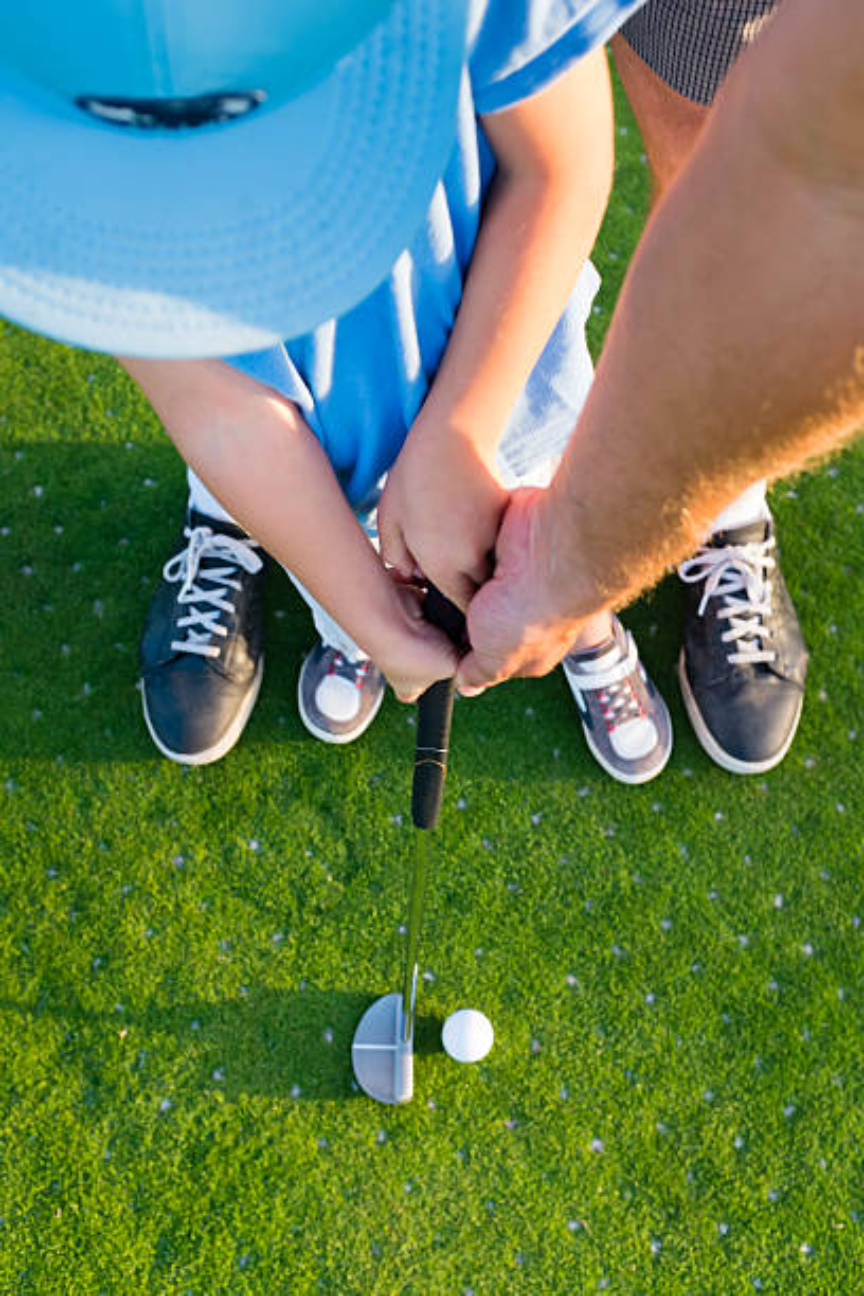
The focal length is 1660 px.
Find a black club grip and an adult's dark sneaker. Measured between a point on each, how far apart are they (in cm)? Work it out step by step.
Black club grip: pixel (435, 721), depth ≈ 106.6 cm
Adult's dark sneaker: pixel (742, 651), depth ≈ 132.8 cm
Offset across the image ≈ 24.9 cm
Depth offset = 132.8 - 106.6 = 26.2 cm
Distance = sqrt(offset across the image^2 + depth offset^2) = sqrt(24.9^2 + 26.2^2) = 36.1 cm
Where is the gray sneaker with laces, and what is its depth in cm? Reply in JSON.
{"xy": [619, 708], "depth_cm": 130.7}
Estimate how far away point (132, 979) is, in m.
1.256
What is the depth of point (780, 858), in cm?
130.1
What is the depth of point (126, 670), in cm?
135.6
